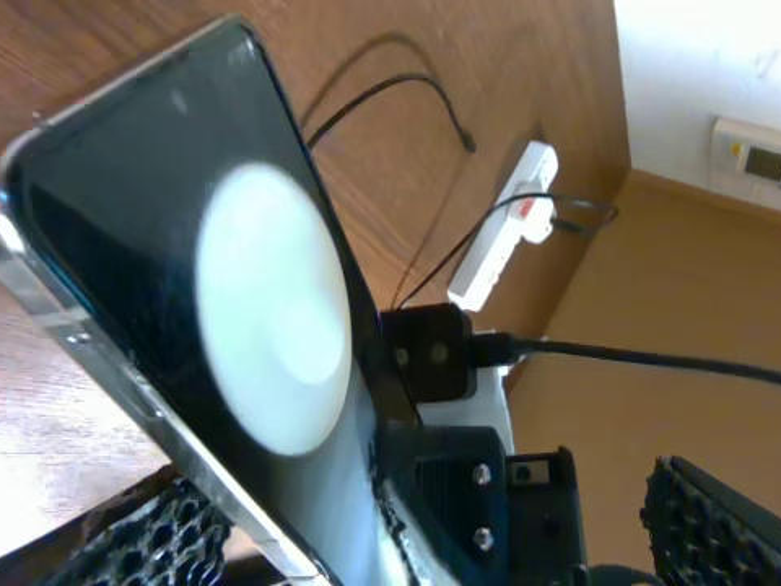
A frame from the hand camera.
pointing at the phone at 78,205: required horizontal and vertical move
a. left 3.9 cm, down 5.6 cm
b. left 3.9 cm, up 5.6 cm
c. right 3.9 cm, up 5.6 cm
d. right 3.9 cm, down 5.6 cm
b
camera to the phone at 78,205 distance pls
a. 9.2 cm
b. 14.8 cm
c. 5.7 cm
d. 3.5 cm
c
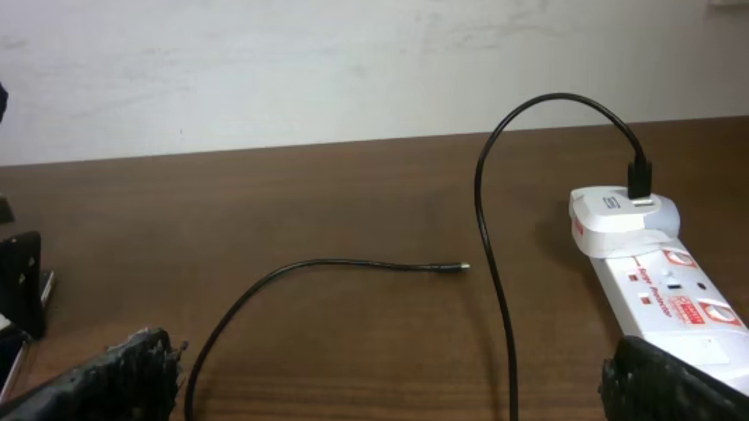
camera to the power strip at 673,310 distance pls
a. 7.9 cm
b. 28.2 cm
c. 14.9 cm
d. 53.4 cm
b
